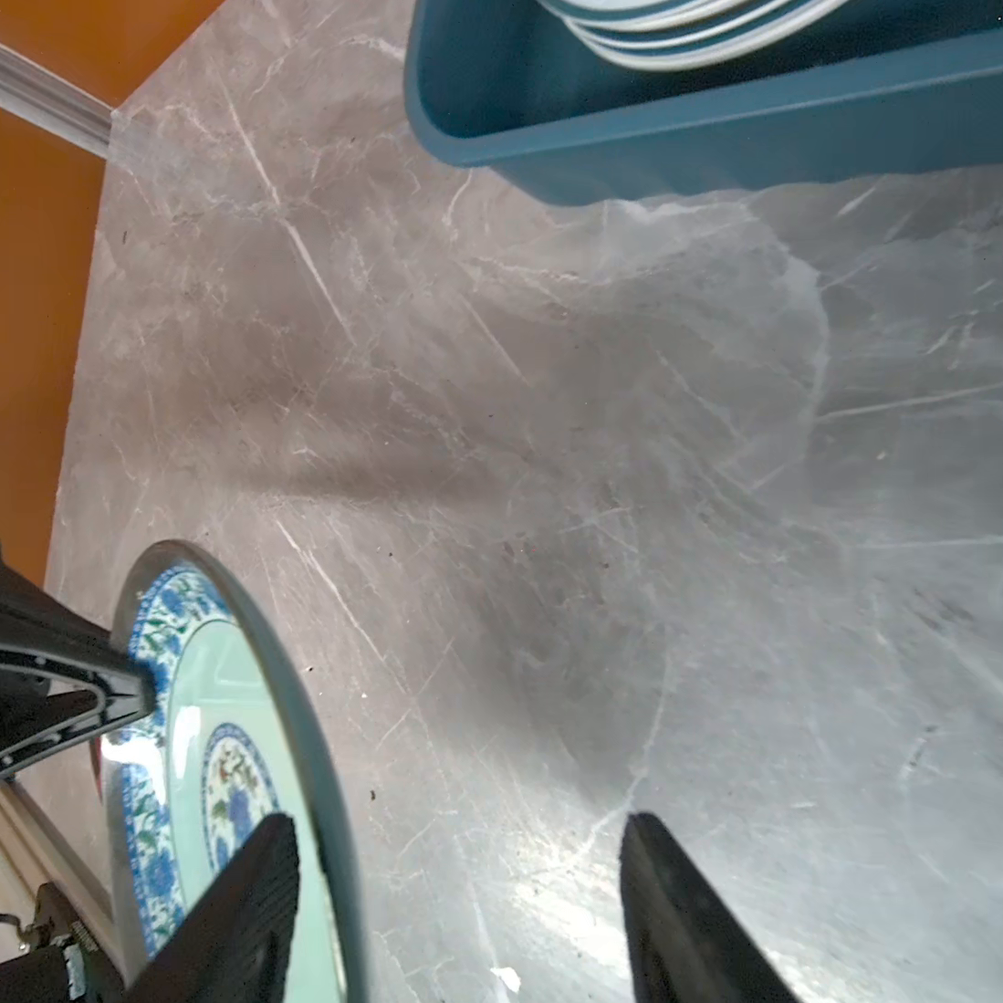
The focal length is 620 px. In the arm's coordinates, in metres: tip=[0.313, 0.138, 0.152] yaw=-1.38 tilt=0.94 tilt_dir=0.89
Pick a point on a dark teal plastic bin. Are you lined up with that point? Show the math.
Dark teal plastic bin: pixel (984, 64)
Where the gripper would land if lowered straight down: (737, 730)
Offset right in the picture ≈ 0.080 m
Offset up in the picture ≈ 0.127 m
Picture right, in the arm's axes = (cos(yaw), sin(yaw)) = (cos(-1.38), sin(-1.38)) = (0.190, -0.982)
Picture up, in the arm's axes = (-sin(yaw), cos(yaw)) = (0.982, 0.190)
Move = offset right × picture right + offset up × picture up = 0.080 × (0.190, -0.982) + 0.127 × (0.982, 0.190) = (0.140, -0.054) m
Target = tip + move = (0.313, 0.138) + (0.140, -0.054) = (0.453, 0.084) m
Length of the move = √(0.140² + (-0.054)²) = 0.150 m
Lined up (within 0.02 m)? 0.150 ≥ 0.02, so no
